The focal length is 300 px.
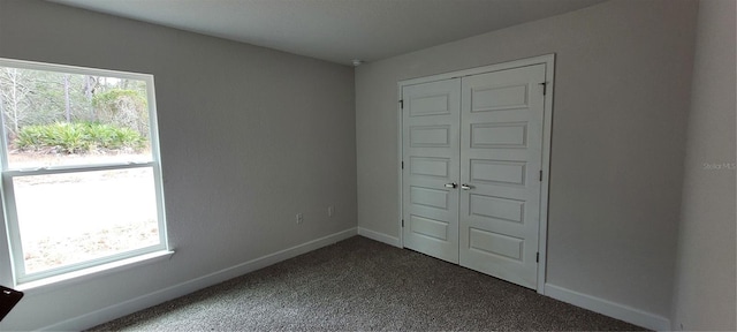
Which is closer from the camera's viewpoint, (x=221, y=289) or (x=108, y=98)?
(x=108, y=98)

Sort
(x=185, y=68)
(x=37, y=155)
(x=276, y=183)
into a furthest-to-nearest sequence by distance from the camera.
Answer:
(x=276, y=183), (x=185, y=68), (x=37, y=155)

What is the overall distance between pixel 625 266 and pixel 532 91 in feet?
5.00

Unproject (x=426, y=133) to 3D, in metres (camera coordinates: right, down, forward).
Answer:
(0.65, -0.37, 3.35)

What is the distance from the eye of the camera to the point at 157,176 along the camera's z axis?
8.38 feet

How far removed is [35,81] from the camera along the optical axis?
2.04 metres

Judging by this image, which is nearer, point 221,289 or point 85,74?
point 85,74

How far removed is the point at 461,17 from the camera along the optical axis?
239 centimetres

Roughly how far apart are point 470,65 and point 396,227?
208cm

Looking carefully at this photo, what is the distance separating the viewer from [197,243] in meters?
2.77

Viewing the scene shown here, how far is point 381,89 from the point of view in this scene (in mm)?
3730

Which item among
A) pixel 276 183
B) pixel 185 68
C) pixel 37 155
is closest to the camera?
pixel 37 155

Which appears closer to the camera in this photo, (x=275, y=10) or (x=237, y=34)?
(x=275, y=10)

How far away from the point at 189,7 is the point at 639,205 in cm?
353

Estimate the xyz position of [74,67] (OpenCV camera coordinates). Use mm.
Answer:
(-2125, -711, 2146)

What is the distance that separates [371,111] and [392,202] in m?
1.21

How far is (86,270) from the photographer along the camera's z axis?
2234mm

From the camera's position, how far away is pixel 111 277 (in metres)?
2.31

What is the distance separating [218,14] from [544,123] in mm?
2754

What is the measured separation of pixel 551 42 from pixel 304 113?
2.54m

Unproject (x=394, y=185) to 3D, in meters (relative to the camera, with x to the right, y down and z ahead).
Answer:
(0.33, 0.24, 3.74)

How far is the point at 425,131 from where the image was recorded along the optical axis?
3.36 m

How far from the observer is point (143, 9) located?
7.05ft
